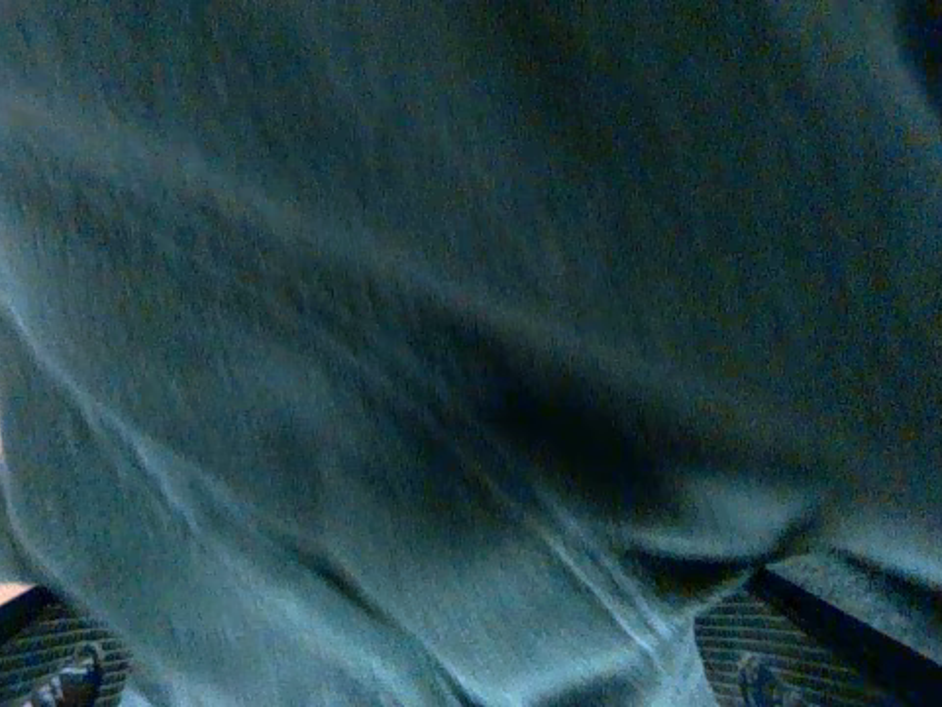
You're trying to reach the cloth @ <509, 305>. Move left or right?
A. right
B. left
A
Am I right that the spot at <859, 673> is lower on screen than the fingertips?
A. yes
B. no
A
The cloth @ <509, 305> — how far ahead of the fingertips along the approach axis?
0.7in
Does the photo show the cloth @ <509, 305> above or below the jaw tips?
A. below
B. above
B
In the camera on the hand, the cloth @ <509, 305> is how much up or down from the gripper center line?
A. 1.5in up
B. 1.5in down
A
